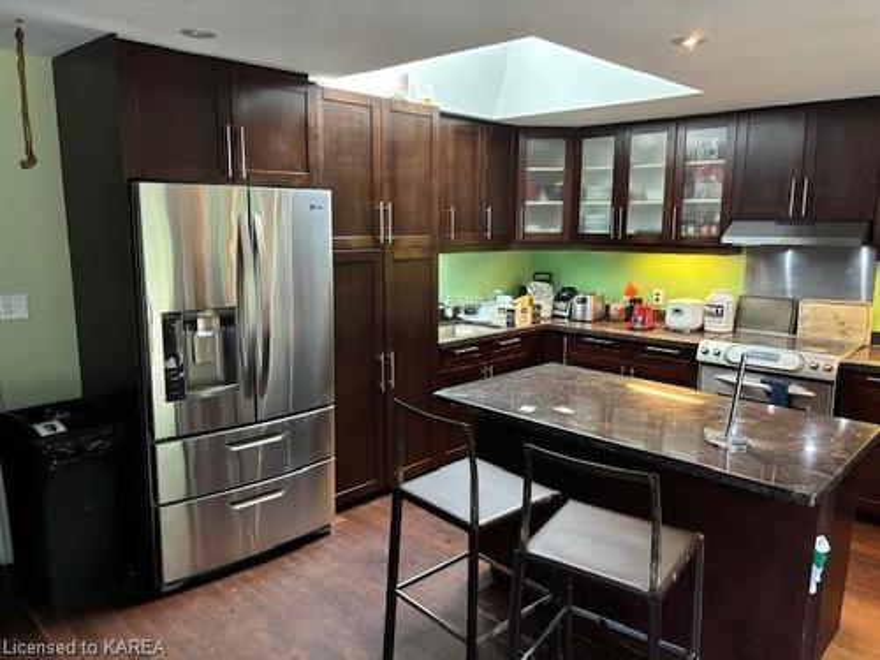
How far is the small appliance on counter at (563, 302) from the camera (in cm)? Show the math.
Opposite edges: (569, 286), (558, 318)
Physical span ≈ 26.0 cm
Span in pixels = √((569 - 558)² + (318 - 286)²) = 34 px
Focal length ≈ 640 px
Distance = focal length × physical span / span in pixels = 640 × 26.0 / 34 = 489.4 cm
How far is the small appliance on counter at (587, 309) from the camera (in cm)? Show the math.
Opposite edges: (570, 308), (605, 308)
Physical span ≈ 25.7 cm
Span in pixels = 605 - 570 = 35 px
Distance = focal length × physical span / span in pixels = 640 × 25.7 / 35 = 469.9 cm
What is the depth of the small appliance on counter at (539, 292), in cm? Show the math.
Opposite edges: (538, 271), (543, 319)
Physical span ≈ 37.1 cm
Span in pixels = √((543 - 538)² + (319 - 271)²) = 48 px
Distance = focal length × physical span / span in pixels = 640 × 37.1 / 48 = 494.7 cm
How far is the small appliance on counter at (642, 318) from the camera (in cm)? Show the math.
Opposite edges: (642, 303), (642, 330)
Physical span ≈ 18.6 cm
Span in pixels = 330 - 303 = 27 px
Distance = focal length × physical span / span in pixels = 640 × 18.6 / 27 = 440.9 cm
